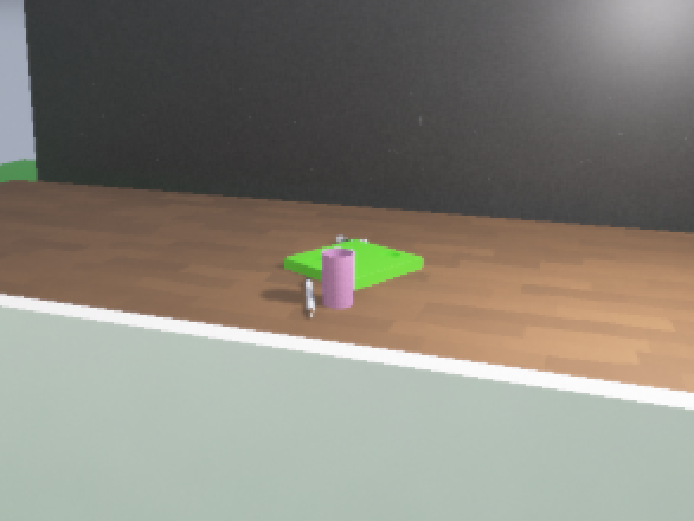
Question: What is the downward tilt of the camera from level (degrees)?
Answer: 17 degrees

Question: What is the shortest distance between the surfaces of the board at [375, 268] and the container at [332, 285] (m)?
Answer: 0.034 m

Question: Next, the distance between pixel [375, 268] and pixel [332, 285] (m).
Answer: 0.138 m

